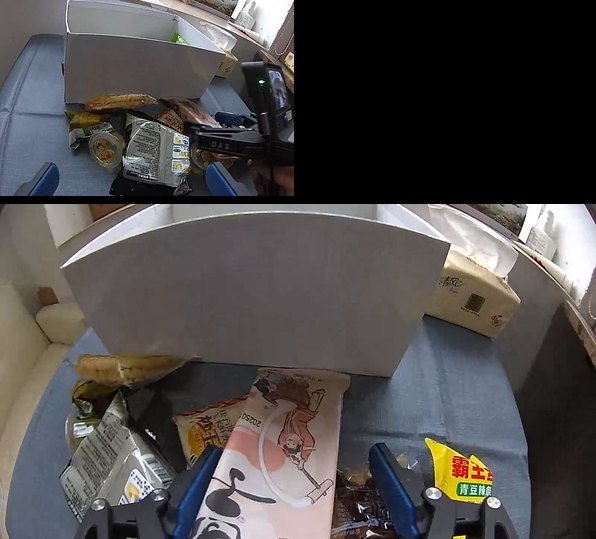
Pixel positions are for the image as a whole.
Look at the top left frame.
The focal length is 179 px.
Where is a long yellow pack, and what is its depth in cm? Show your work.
Position in the image: (121, 102)
Endpoints: (85, 104), (155, 98)
Size in pixels = √((155 − 85)² + (104 − 98)²) = 70 px
True size ≈ 9.4 cm
Distance from the camera = focal length × true size ÷ size in pixels = 179 × 9.4 ÷ 70 = 24.0 cm
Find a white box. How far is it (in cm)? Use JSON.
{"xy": [134, 67], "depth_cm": 26.2}
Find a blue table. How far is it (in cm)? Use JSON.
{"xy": [26, 143], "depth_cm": 20.7}
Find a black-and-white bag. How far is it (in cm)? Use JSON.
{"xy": [154, 157], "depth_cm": 20.4}
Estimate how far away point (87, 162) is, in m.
0.216
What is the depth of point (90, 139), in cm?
21.8
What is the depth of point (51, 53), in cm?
36.4
